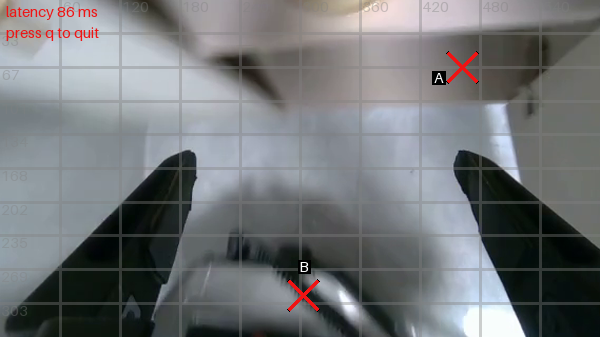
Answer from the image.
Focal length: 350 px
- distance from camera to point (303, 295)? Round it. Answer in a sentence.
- It's 20 in away.
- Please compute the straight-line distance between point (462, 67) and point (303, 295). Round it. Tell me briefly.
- About 17 in.
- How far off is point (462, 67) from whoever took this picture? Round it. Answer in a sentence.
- I'd estimate 22 in.
